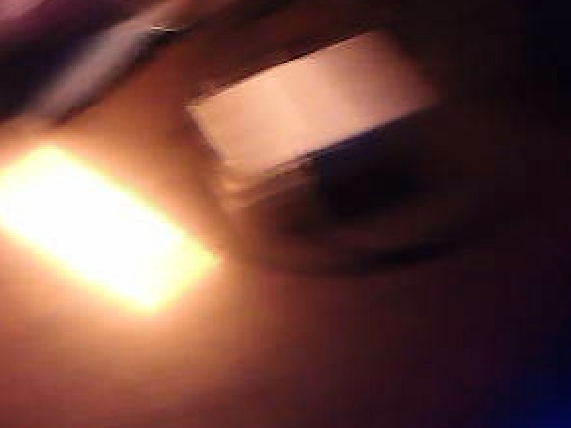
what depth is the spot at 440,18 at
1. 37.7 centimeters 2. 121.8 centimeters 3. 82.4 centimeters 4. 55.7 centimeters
4. 55.7 centimeters
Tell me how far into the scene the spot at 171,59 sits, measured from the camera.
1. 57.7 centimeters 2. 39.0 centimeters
1. 57.7 centimeters
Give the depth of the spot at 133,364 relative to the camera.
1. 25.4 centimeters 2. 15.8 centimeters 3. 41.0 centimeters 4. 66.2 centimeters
3. 41.0 centimeters
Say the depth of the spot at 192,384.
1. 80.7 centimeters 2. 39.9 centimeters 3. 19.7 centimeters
2. 39.9 centimeters
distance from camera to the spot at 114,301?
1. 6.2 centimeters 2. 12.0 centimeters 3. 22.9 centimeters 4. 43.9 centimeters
4. 43.9 centimeters
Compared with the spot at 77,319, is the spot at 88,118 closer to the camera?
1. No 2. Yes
1. No
